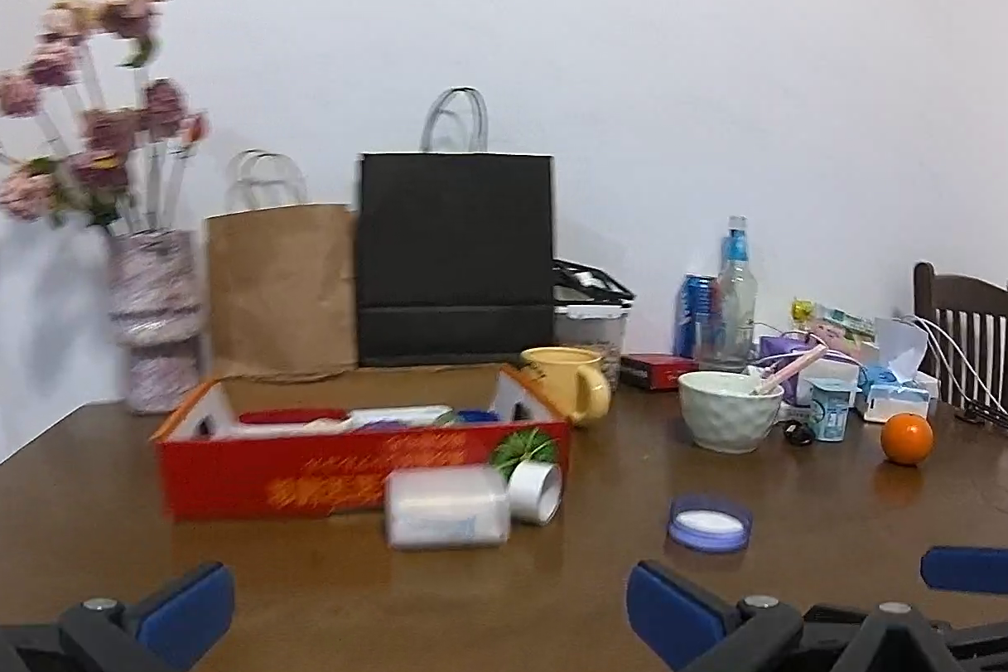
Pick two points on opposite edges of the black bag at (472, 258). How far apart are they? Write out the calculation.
Physical size: about 25.0 cm
Opposite edges: (356, 258), (552, 258)
Size in pixels = 552 - 356 = 196 px
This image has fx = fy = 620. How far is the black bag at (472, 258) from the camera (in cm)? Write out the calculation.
Depth = focal length * physical size / size in pixels = 620 * 25.0 / 196 = 79.1 cm
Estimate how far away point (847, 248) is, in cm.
92.8
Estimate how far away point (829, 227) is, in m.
0.91
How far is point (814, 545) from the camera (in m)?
0.40
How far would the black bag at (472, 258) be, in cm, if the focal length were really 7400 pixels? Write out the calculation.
Depth = focal length * physical size / size in pixels = 7400 * 25.0 / 196 = 943.9 cm
